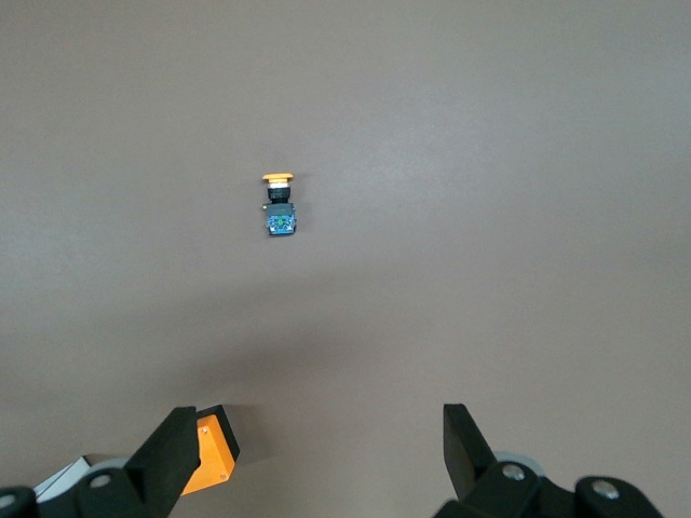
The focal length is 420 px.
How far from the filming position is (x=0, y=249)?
21.71 inches

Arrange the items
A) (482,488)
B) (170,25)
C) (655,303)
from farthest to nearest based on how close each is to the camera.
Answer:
(655,303), (170,25), (482,488)

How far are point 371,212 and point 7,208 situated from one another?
0.482m

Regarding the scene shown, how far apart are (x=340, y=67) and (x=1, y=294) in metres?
0.544

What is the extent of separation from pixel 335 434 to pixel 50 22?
2.150 feet

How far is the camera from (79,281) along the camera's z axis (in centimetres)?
55.8

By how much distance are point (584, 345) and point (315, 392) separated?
1.250 ft

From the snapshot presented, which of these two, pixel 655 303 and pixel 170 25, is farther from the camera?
pixel 655 303

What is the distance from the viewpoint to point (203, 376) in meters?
0.575

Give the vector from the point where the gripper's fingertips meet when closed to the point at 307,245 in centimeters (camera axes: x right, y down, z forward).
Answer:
(-4.4, -8.0, 39.5)

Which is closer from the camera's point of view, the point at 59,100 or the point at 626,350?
the point at 59,100

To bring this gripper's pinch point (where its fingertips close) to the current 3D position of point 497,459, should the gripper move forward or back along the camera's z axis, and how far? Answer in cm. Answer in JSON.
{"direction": "back", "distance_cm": 4.7}

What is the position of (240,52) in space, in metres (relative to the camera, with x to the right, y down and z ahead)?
(-0.137, -0.266, 0.529)

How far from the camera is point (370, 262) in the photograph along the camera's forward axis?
56.2 cm

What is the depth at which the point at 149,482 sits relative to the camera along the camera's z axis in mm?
115

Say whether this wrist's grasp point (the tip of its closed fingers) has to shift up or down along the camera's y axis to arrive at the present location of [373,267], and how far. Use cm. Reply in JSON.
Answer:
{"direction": "up", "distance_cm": 5.1}

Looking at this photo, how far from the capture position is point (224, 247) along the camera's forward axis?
1.827 ft

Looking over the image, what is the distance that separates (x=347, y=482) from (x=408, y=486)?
8.9 cm

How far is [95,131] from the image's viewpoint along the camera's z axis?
0.537 meters

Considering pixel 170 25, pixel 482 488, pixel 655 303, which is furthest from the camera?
pixel 655 303

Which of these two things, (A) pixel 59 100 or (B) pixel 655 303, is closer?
(A) pixel 59 100

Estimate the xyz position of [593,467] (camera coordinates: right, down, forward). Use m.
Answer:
(0.356, 0.301, 0.600)

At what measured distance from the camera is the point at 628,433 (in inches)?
23.41

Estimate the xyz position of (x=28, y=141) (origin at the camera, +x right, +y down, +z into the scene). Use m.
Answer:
(-0.415, -0.155, 0.537)

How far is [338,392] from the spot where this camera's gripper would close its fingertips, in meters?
0.436

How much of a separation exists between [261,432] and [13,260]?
1.336ft

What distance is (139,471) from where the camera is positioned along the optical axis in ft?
0.372
